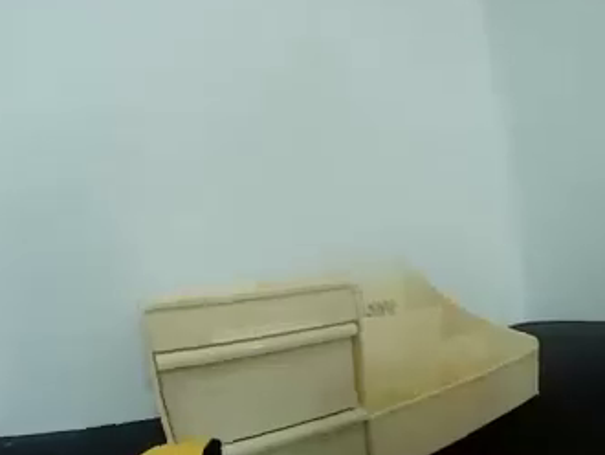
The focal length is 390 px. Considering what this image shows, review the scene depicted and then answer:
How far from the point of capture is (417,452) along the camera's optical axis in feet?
0.81

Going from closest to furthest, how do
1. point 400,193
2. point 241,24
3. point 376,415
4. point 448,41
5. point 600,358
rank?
1. point 376,415
2. point 600,358
3. point 241,24
4. point 400,193
5. point 448,41

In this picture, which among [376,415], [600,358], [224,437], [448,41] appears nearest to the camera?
[224,437]

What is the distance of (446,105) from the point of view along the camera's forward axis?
0.70 meters

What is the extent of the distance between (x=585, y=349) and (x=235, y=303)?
503 mm

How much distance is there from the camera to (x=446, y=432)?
0.858ft

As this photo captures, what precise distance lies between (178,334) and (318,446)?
112mm

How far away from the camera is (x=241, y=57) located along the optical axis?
539 millimetres

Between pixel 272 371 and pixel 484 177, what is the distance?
25.73 inches

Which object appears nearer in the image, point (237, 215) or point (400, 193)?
point (237, 215)

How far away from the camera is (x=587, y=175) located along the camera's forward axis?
60.2 cm

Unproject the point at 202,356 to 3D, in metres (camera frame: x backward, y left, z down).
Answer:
(-0.199, 0.057, 0.067)

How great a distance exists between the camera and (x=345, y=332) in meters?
0.24

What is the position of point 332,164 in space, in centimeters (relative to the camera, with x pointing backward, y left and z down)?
(-57.9, -4.3, -9.5)

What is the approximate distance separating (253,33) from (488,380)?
22.19 inches

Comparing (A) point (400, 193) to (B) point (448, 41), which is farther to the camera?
(B) point (448, 41)

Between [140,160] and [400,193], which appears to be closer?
[140,160]

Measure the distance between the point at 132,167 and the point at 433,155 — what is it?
498mm

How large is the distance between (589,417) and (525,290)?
21.66 inches

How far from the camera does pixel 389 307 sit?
472mm

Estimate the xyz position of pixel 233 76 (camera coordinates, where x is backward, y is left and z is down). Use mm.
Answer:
(-531, 110, -216)

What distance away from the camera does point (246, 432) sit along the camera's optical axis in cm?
20.3

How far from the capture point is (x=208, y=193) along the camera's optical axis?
0.49 m
